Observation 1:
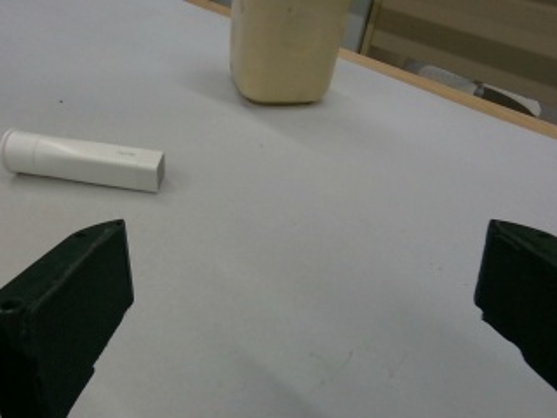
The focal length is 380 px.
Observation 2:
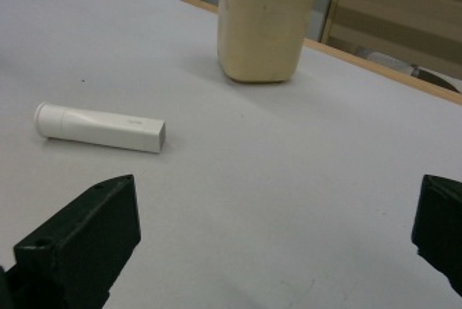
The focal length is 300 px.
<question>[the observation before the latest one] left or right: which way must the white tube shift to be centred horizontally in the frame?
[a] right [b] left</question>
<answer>[a]</answer>
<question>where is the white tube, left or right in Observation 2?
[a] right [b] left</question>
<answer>[b]</answer>
